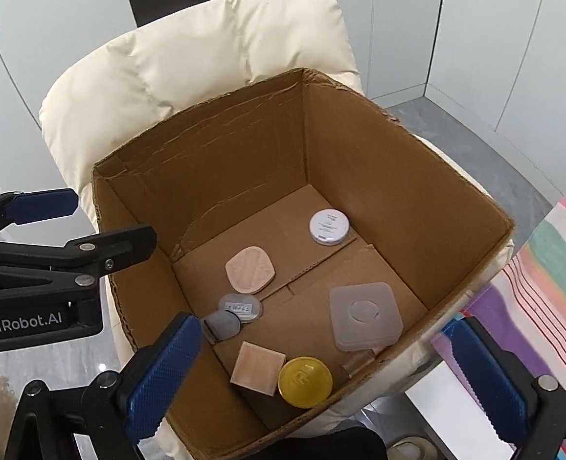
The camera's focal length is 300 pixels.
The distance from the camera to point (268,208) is 48.2 cm.
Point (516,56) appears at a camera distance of 70.2 cm.
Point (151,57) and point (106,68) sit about 7.0 cm from each other.
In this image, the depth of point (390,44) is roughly 96.8 cm.
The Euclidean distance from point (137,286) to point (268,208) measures 27.3 cm.
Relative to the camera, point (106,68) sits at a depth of 33.7 cm.
